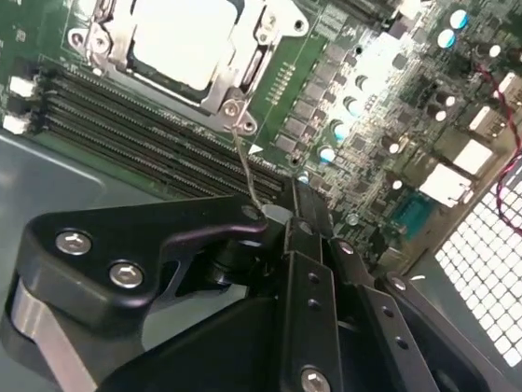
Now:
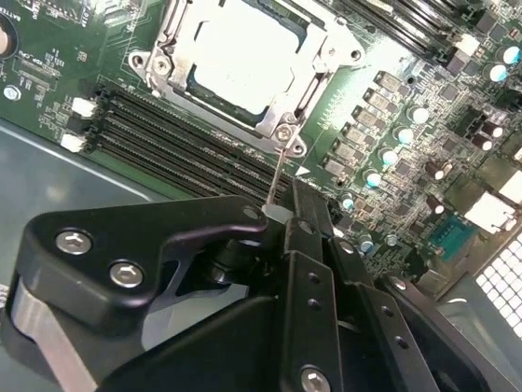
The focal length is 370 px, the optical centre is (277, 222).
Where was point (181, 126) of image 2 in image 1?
[127, 106]
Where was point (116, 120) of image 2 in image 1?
[61, 102]
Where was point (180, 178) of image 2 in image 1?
[131, 160]
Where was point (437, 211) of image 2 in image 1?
[395, 186]
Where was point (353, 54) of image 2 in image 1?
[297, 24]
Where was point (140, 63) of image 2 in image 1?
[80, 40]
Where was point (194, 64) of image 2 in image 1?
[132, 40]
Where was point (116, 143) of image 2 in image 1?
[64, 125]
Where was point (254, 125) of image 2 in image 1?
[199, 101]
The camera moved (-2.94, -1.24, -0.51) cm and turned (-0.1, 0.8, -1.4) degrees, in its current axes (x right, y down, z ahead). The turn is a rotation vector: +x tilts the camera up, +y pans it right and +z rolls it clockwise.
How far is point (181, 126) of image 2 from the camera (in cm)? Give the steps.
Match in image 1: (127, 106)
Lens distortion: small
Without the rotation = (127, 106) rotated by (0.1, -0.8, 1.4) degrees = (124, 101)
Parallax in x = 124 - 181 = -57 px
Pixels from centre = 124 - 277 = -153 px
Depth = (focal length × move right - pixels from centre × move ahead) / parallax = (370 × (-2.94) - (-153) × (-0.51)) / (-57) = (-1087.8 - 78.03) / (-57) = -1165.83 / (-57) = 20.5 cm
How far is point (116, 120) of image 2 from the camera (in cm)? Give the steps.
Match in image 1: (61, 102)
Lens distortion: small
Without the rotation = (61, 102) rotated by (0.1, -0.8, 1.4) degrees = (57, 95)
Parallax in x = 57 - 116 = -59 px
Pixels from centre = 57 - 277 = -220 px
Depth = (focal length × move right - pixels from centre × move ahead) / parallax = (370 × (-2.94) - (-220) × (-0.51)) / (-59) = (-1087.8 - 112.2) / (-59) = -1200 / (-59) = 20.3 cm
